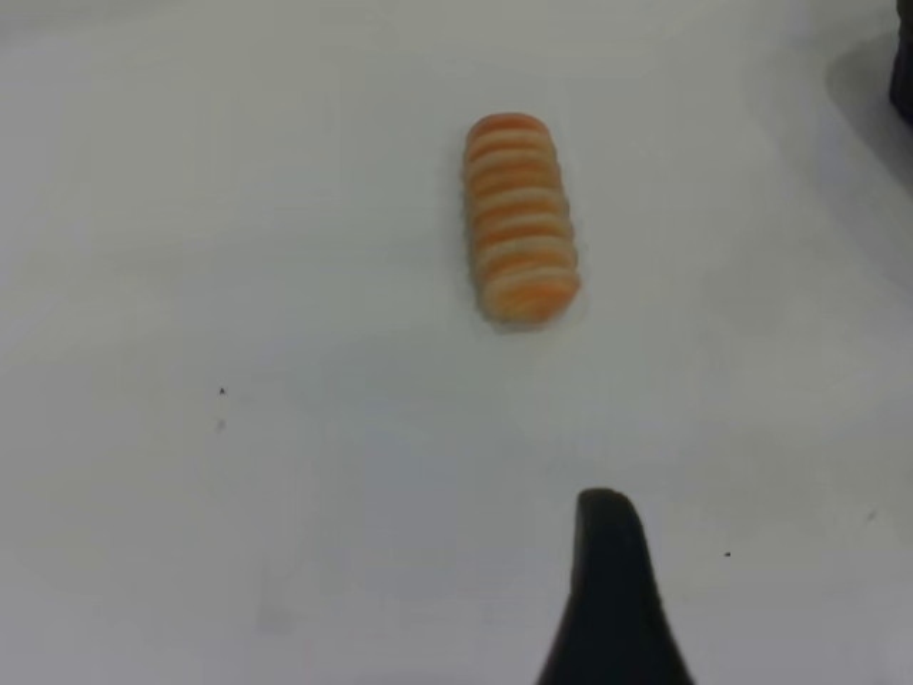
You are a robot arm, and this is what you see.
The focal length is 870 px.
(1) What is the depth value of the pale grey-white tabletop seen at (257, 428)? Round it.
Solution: 20 inches
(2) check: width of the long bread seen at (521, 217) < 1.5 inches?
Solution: no
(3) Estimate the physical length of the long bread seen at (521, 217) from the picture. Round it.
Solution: 6 inches
